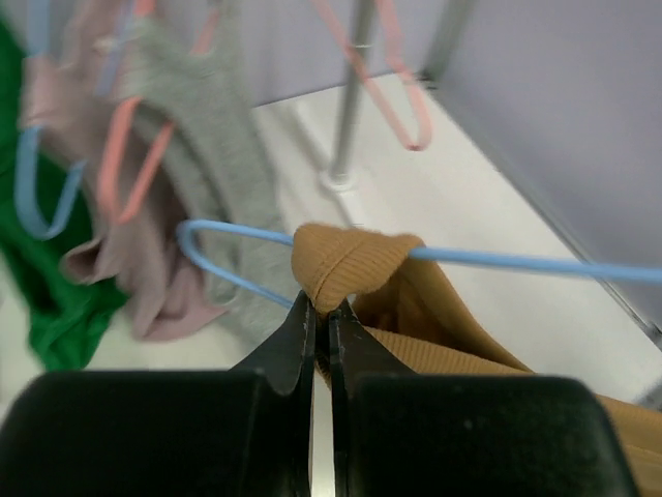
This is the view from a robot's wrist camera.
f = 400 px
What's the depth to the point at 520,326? 0.577m
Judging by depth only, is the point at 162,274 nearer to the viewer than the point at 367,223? yes
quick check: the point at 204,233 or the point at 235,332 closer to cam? the point at 204,233
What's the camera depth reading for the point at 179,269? 0.464m
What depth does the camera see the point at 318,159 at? 0.679m
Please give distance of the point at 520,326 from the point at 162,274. 0.483m
